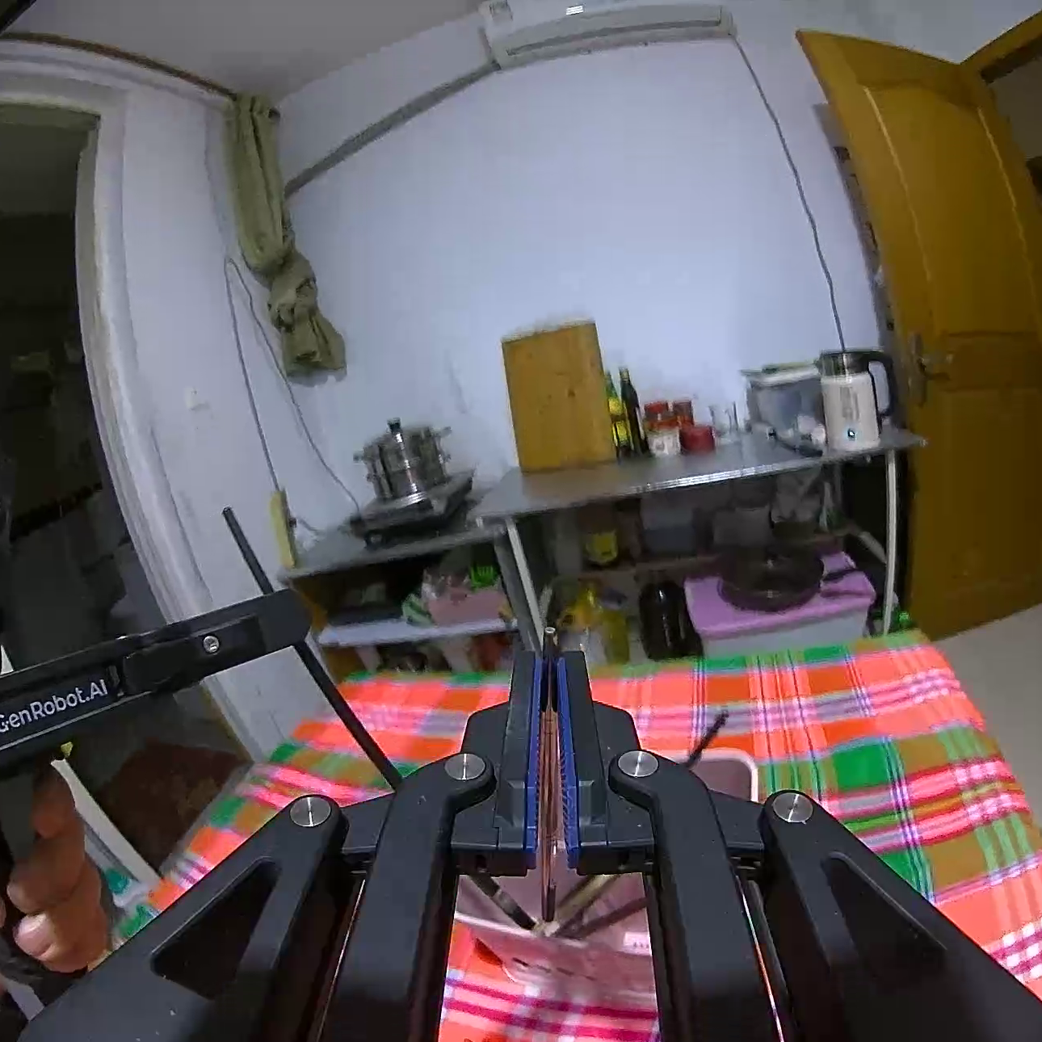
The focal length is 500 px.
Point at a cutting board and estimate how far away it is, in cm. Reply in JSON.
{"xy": [553, 370], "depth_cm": 146.6}
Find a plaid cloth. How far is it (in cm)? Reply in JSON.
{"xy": [871, 727], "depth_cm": 33.5}
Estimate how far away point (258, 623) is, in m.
0.136
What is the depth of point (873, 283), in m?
1.211
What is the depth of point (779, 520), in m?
1.393
